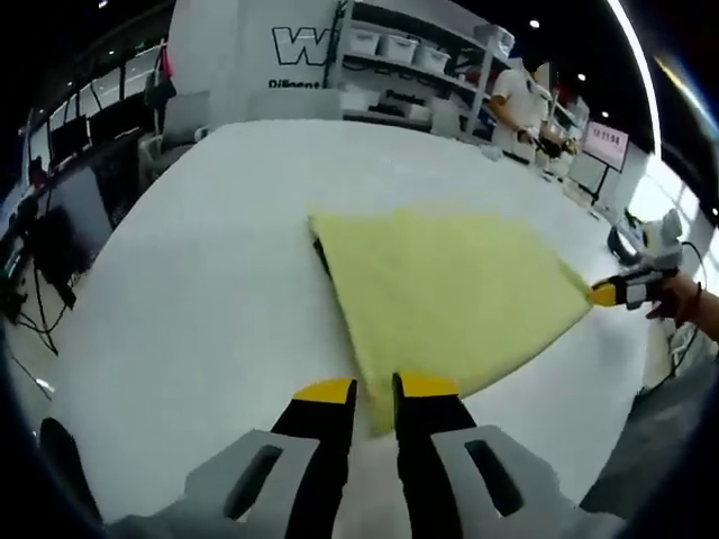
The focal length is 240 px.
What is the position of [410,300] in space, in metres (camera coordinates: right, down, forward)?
(0.036, 0.024, 0.183)

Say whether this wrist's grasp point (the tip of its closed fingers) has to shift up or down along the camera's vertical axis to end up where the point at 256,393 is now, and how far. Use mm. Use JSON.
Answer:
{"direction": "down", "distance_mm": 24}

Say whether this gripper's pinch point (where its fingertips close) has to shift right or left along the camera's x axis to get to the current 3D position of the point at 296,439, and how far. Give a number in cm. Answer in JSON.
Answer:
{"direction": "left", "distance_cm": 1.8}

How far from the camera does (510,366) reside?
0.501 feet

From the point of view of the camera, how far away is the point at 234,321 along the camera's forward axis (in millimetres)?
150

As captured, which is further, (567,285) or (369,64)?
(369,64)

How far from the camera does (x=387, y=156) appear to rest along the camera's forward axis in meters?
0.51

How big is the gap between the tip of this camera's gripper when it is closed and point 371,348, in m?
0.02

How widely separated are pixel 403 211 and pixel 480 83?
2603 mm

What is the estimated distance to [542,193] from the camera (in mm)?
682

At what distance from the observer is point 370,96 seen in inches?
73.34

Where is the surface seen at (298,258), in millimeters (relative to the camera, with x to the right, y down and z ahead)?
(-60, -10, 209)

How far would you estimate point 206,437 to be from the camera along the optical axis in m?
0.09

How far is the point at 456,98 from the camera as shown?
2327 mm

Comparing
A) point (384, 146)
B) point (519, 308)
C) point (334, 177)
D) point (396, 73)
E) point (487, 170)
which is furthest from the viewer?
point (396, 73)

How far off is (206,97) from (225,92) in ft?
1.32

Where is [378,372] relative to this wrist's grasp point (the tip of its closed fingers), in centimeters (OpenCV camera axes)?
(1.0, 0.9, 0.6)

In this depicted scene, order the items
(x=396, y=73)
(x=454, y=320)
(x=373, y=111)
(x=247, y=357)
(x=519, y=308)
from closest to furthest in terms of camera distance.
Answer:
(x=247, y=357), (x=454, y=320), (x=519, y=308), (x=373, y=111), (x=396, y=73)

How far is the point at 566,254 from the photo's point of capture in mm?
338

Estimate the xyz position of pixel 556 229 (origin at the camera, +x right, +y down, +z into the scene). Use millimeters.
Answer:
(452, -95, 423)

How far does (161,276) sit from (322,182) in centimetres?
25.8

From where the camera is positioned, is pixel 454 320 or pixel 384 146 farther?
pixel 384 146

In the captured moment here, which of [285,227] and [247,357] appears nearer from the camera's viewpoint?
[247,357]

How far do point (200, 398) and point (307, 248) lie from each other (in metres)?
0.16

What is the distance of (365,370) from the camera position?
132 mm

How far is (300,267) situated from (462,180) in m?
0.44

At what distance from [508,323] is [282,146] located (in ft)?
1.77
